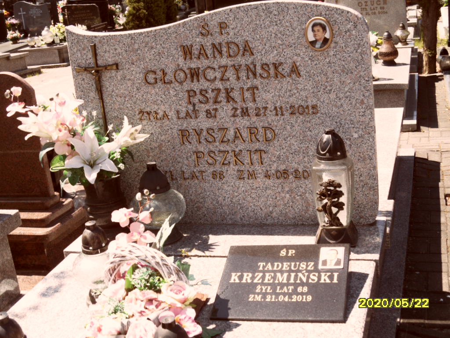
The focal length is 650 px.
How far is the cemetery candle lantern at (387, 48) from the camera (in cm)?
434.4
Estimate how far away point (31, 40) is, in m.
9.445
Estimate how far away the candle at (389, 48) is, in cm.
434.4
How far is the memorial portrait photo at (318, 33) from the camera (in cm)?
224.5
